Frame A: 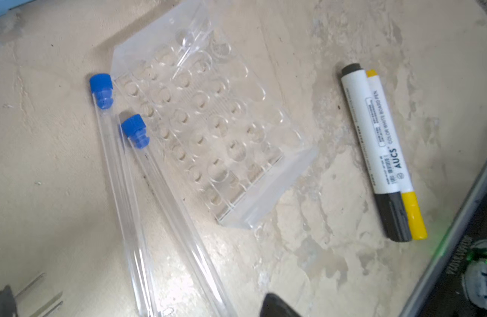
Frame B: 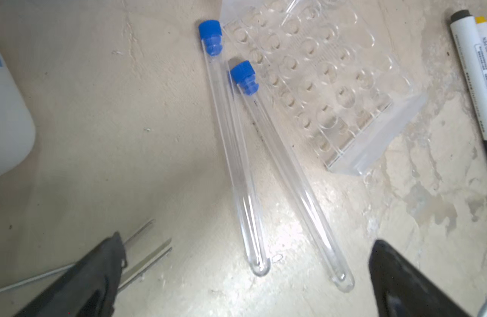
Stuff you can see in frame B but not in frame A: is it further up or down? Down
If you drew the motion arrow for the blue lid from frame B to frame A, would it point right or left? Left
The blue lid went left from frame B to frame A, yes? Yes
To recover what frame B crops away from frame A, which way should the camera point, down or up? Up
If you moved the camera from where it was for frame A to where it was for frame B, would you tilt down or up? Down
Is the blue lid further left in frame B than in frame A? No
